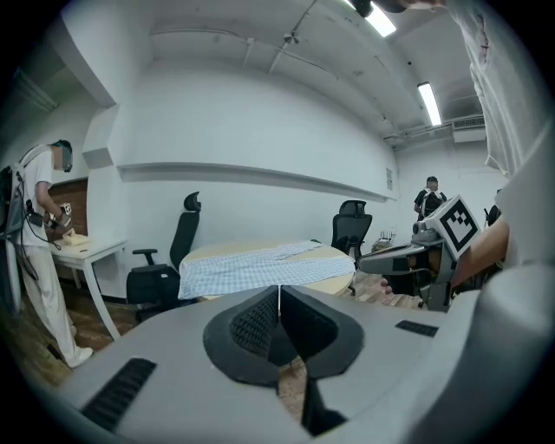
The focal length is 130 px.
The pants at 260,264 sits 0.59 m from the camera.
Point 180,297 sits 0.36 m from the camera.
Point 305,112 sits 1.59 m from the camera.
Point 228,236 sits 1.40 m from the camera.
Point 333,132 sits 1.83 m from the camera.
